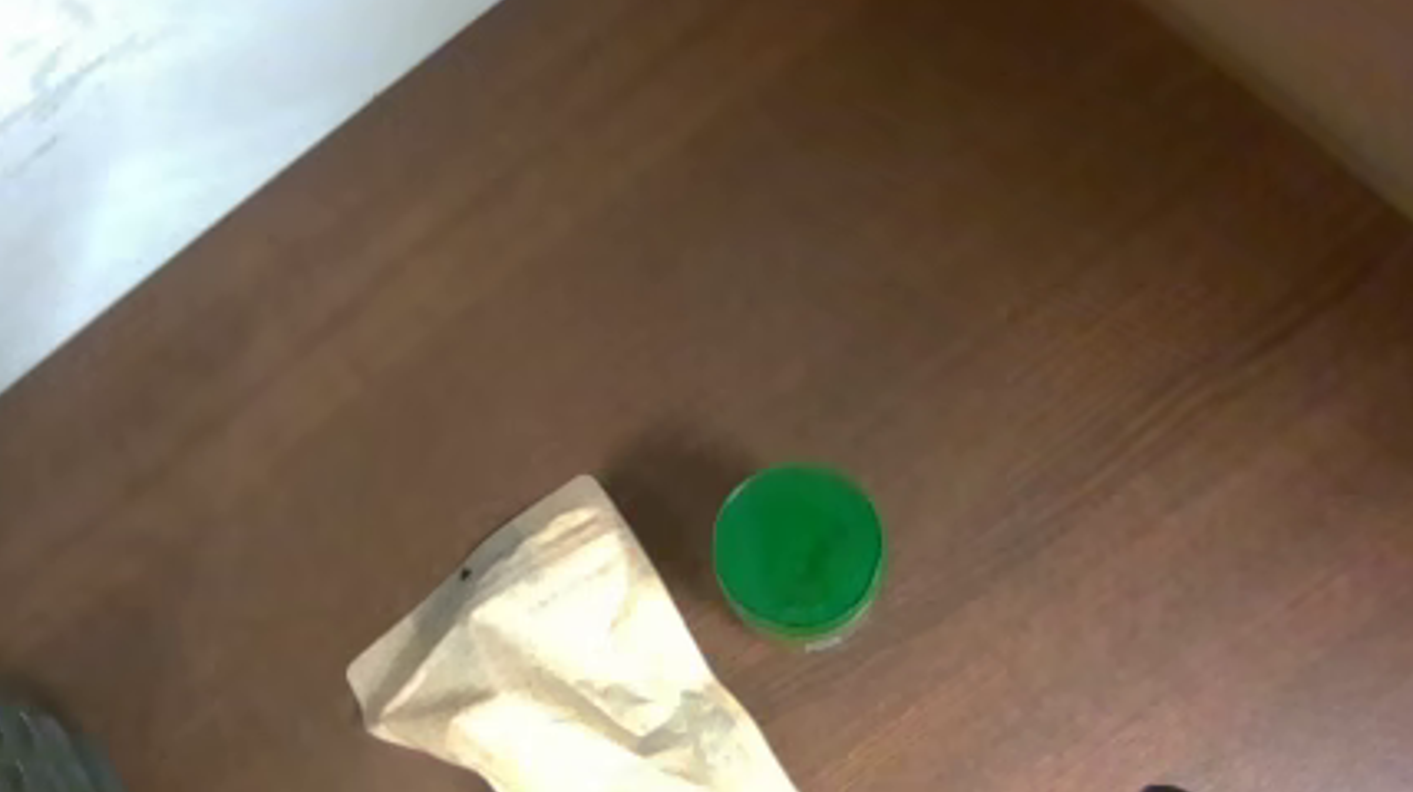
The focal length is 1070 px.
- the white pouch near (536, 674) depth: 47.1 cm.
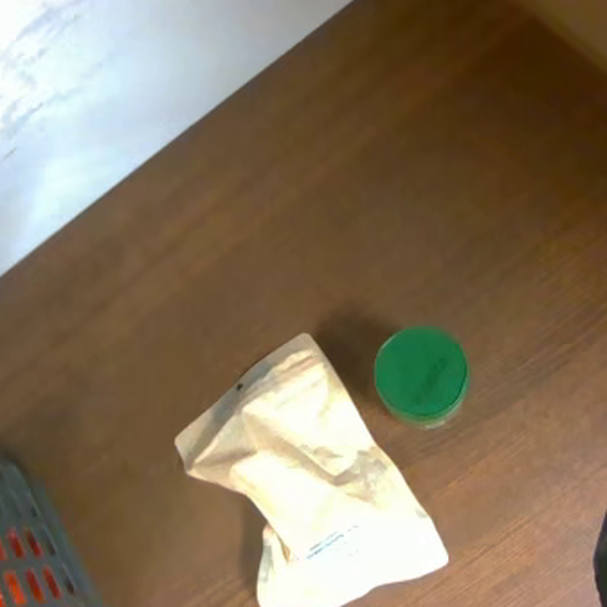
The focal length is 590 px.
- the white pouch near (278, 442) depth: 47.1 cm.
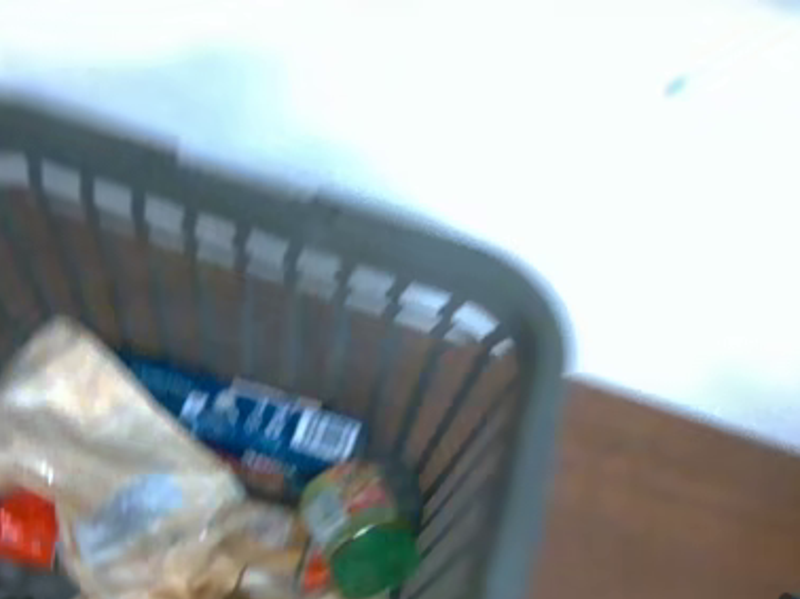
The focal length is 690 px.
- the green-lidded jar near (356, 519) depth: 48.9 cm.
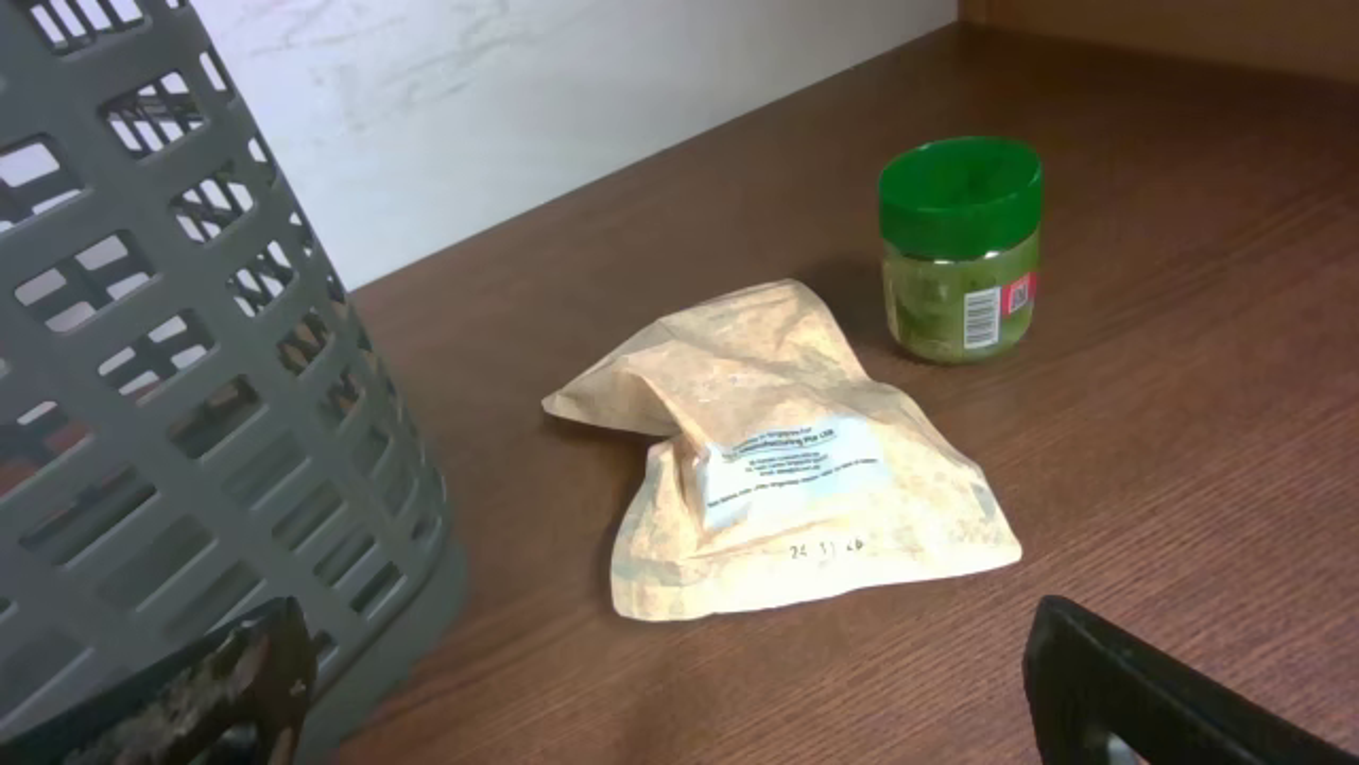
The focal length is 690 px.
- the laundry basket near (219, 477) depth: 19.5 cm.
